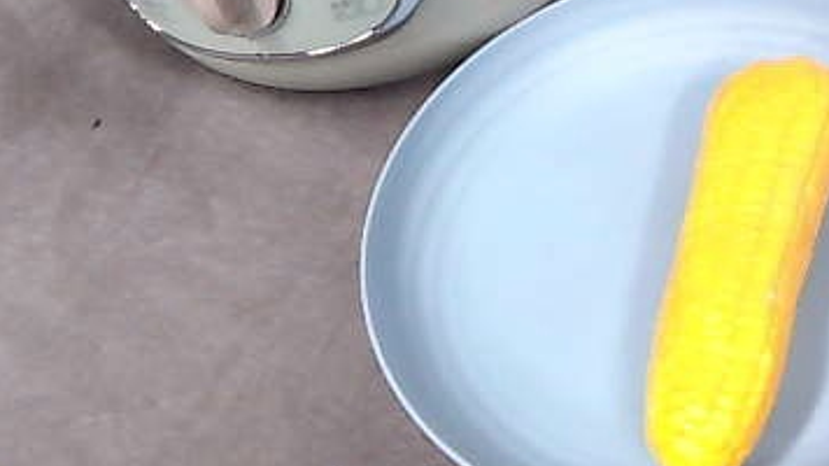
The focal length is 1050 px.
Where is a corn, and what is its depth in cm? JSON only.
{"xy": [748, 264], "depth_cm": 28.5}
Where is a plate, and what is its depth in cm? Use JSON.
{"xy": [499, 292], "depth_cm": 34.9}
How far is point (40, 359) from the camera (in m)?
0.410
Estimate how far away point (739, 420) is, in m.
0.276
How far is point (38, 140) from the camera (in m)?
0.473
